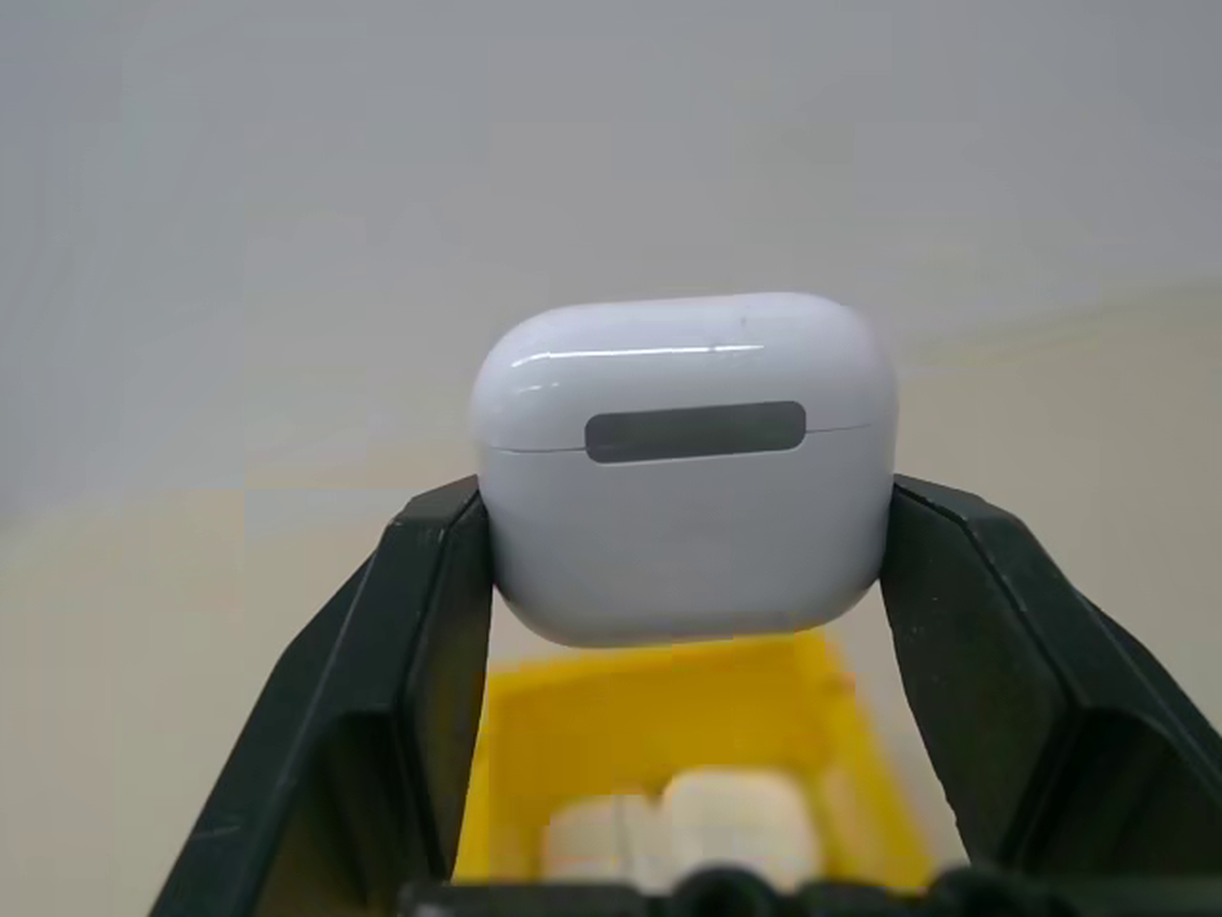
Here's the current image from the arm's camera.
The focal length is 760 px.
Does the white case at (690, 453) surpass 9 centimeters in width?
No.
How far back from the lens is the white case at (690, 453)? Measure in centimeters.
~8.4 centimeters.
